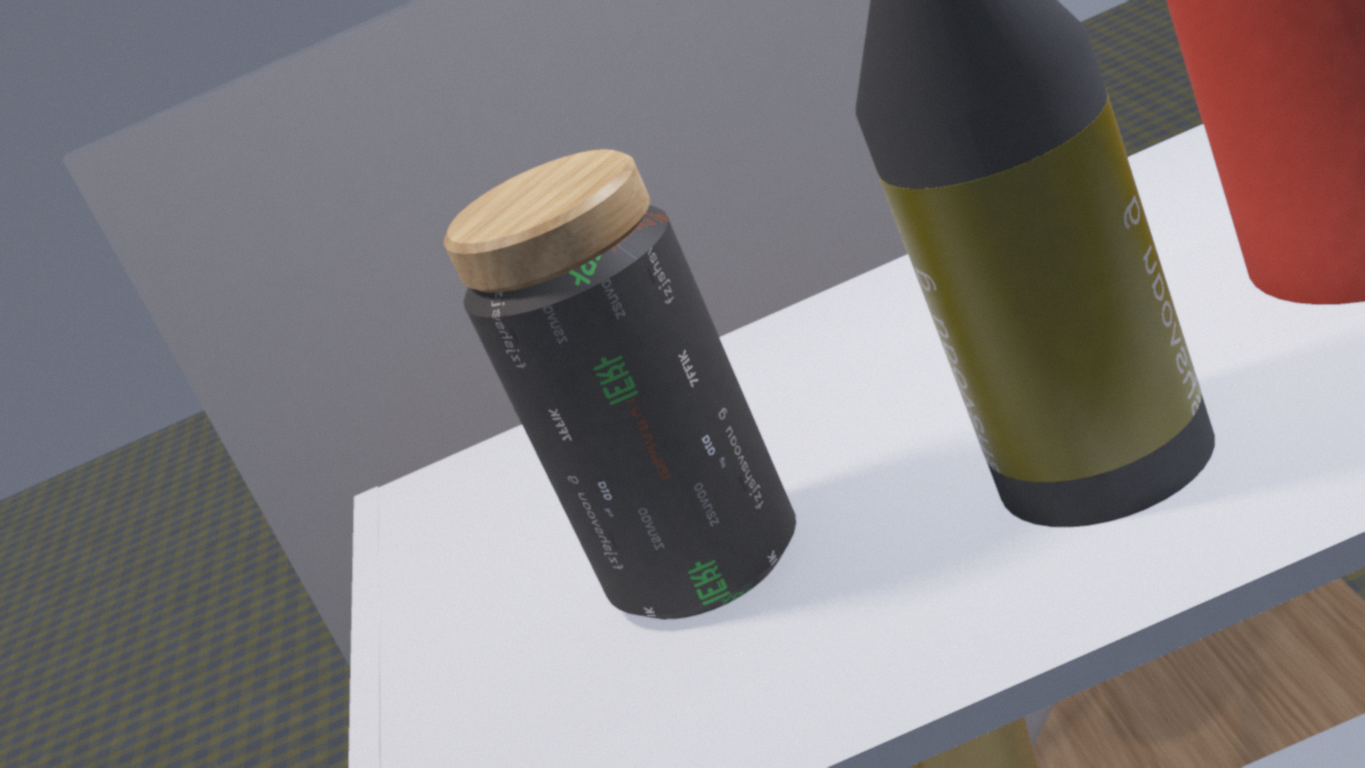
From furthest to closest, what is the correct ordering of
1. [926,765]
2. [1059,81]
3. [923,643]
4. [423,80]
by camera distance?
[423,80], [926,765], [923,643], [1059,81]

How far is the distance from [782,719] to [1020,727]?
0.490 meters

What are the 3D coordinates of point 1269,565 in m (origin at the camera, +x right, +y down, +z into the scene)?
(0.142, 0.044, 0.453)

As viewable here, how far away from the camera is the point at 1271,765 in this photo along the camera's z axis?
0.810 m

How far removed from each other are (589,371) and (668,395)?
0.076 feet

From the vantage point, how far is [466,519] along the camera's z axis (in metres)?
0.652

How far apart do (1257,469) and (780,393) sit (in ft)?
0.633

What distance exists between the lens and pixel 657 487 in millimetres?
511

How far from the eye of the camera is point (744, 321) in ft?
5.953

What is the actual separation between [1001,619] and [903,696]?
0.112 ft

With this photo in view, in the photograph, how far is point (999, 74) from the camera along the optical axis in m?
0.447

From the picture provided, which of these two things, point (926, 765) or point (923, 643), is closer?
point (923, 643)

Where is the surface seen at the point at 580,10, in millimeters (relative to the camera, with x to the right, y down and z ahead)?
(-91, -335, 1682)

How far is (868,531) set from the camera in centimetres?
54.0

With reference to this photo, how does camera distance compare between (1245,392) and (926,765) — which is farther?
(926,765)

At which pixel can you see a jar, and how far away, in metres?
(622, 385), 0.499 metres

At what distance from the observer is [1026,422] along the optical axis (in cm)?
48.8

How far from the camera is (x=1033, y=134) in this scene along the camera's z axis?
1.481 ft
